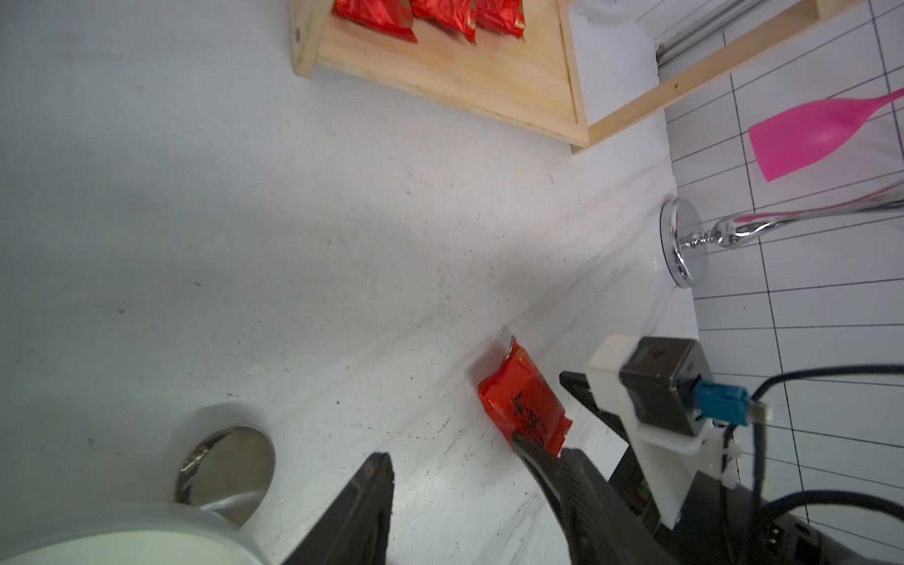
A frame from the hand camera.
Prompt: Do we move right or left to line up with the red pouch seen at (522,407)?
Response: Right.

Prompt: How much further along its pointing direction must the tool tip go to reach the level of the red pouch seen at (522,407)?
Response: ~4.4 inches.

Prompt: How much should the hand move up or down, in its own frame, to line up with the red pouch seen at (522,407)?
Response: 3.9 inches down.

